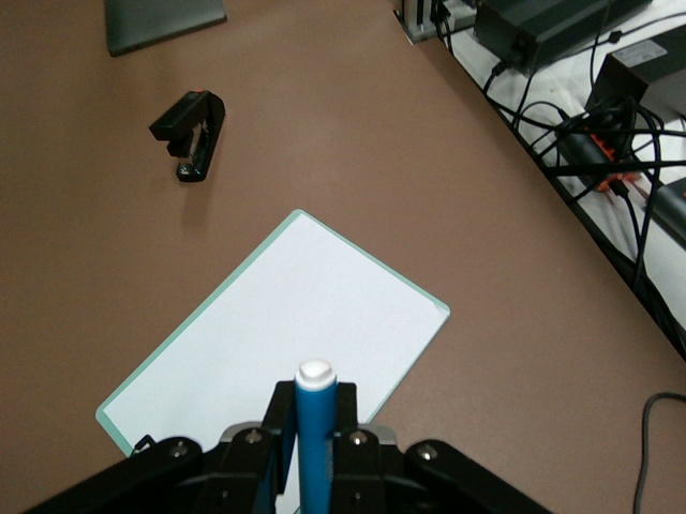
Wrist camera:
### Is the point at [671, 243] or is the point at [475, 101] the farther one from the camera?
The point at [475, 101] is the farther one.

### From the camera's point of view, is the point at [85, 217] or the point at [530, 477] farther away?
The point at [85, 217] is further away.

### what's the gap in depth from the point at [241, 346] to the point at [370, 209]
6.7 cm.

### What's the as-the-crow-flies distance from the point at [560, 61] to the point at [241, 346]?
Around 58.5 cm.

